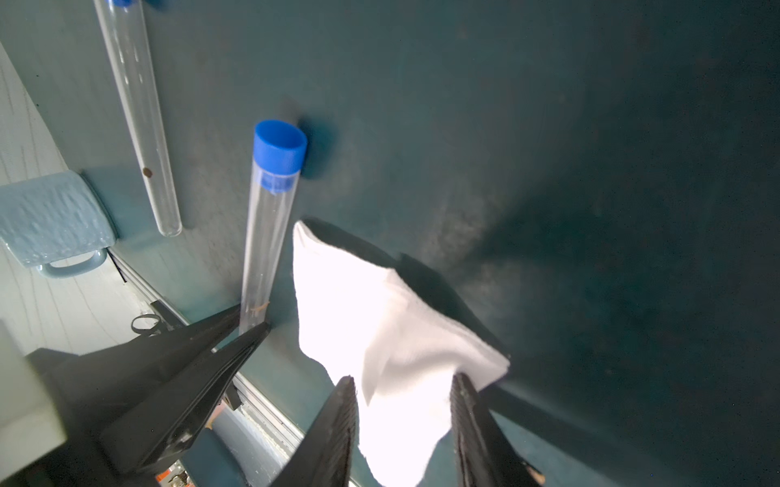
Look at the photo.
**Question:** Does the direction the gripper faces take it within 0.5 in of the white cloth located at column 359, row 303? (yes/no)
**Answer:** no

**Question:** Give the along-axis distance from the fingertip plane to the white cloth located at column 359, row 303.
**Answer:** Something like 0.024 m.

